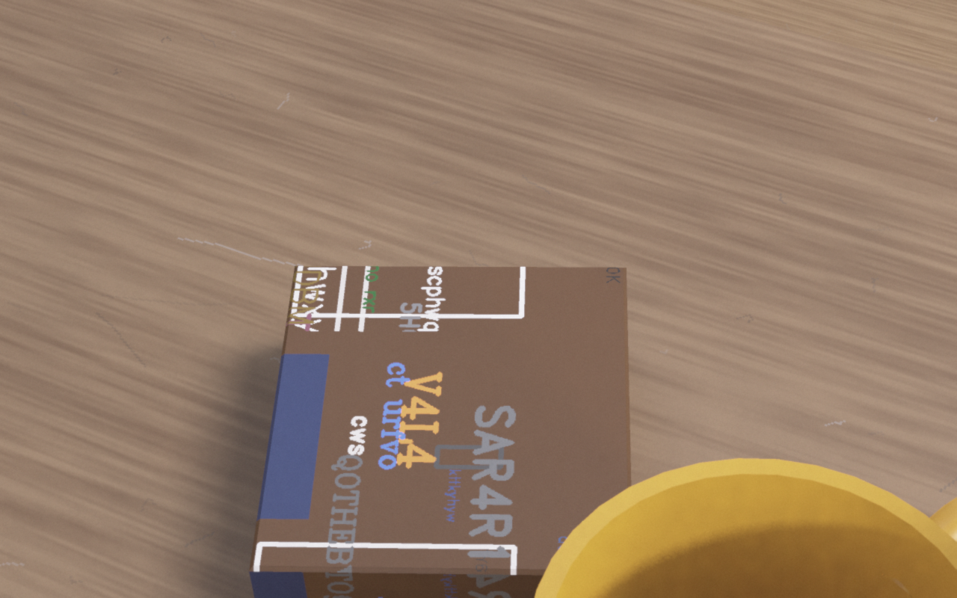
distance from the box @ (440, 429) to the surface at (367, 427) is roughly 1.5 cm
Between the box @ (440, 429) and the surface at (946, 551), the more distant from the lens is the box @ (440, 429).
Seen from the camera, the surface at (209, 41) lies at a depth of 50.9 cm.
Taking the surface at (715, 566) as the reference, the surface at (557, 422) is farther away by 8.1 cm.
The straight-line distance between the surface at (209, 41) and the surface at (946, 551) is 29.7 cm.
